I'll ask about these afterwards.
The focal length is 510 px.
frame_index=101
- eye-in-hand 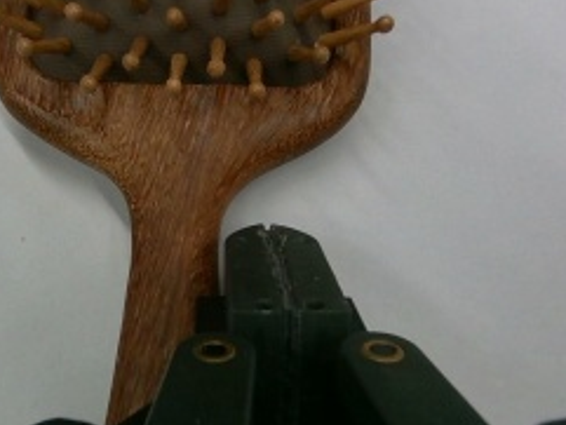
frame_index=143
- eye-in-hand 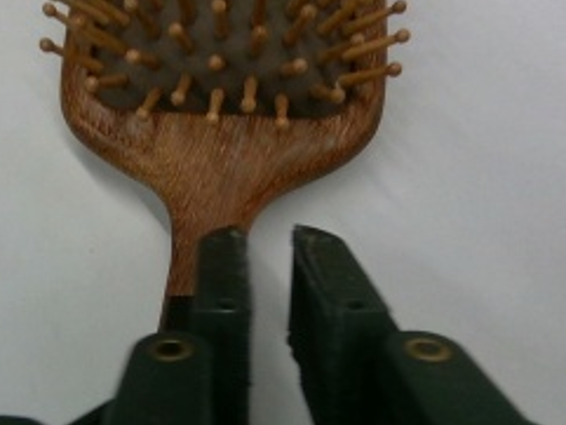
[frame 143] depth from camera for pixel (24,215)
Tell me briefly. Roughly 13 centimeters.
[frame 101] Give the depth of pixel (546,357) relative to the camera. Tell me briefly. Roughly 12 centimeters from the viewpoint.
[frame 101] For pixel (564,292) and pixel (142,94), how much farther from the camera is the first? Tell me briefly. Just about 3 centimeters.
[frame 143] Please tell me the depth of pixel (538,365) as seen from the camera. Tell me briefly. Depth: 13 centimeters.
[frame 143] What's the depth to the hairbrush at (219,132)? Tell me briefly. Maybe 11 centimeters.
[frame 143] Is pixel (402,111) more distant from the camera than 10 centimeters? yep
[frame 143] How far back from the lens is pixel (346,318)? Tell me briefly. Around 7 centimeters.
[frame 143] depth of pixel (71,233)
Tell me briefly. Around 13 centimeters.
